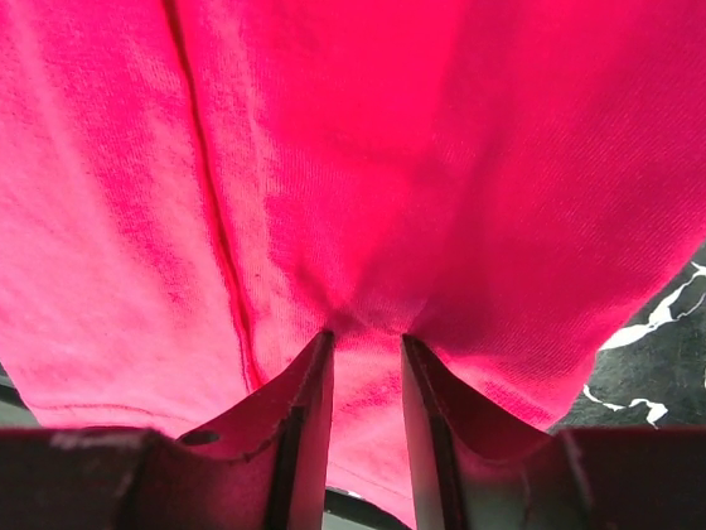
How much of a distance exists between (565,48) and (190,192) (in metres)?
0.091

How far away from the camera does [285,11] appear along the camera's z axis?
0.288ft

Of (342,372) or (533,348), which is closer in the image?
(533,348)

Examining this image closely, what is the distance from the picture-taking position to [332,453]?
209 millimetres

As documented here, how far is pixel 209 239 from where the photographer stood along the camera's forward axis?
138 millimetres

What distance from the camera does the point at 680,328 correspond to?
4.51 inches

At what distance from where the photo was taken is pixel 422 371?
0.352 ft

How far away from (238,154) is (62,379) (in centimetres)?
17.1

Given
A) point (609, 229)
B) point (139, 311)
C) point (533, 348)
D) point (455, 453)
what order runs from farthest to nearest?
point (139, 311)
point (533, 348)
point (609, 229)
point (455, 453)

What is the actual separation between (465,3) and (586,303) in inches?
2.66

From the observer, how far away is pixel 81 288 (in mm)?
177

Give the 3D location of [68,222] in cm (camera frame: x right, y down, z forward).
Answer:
(-8.6, -1.3, 15.3)

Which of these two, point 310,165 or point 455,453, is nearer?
point 455,453

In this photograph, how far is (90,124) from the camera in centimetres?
11.9

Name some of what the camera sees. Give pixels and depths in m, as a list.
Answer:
- cloth (368, 147): 0.101 m

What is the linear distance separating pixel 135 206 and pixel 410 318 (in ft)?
0.263

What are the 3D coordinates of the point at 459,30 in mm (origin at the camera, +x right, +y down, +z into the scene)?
(18, -39, 82)

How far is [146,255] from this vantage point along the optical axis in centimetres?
14.9
